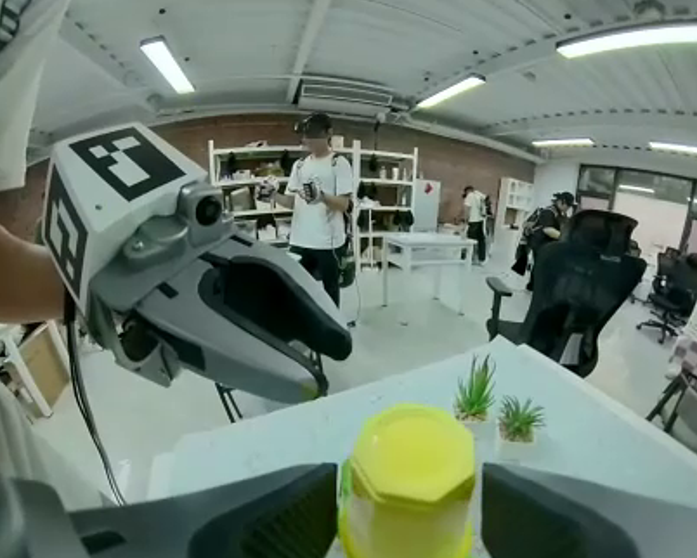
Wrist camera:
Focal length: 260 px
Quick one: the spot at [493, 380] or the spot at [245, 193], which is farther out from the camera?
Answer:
the spot at [245, 193]
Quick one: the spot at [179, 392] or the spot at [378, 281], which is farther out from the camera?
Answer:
the spot at [378, 281]
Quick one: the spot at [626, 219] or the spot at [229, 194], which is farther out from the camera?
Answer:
the spot at [229, 194]
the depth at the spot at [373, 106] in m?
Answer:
3.81 m
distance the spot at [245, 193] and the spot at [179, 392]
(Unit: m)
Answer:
2.79 m
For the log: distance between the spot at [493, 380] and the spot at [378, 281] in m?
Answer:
3.36 m
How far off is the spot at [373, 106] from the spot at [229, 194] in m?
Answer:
2.43 m
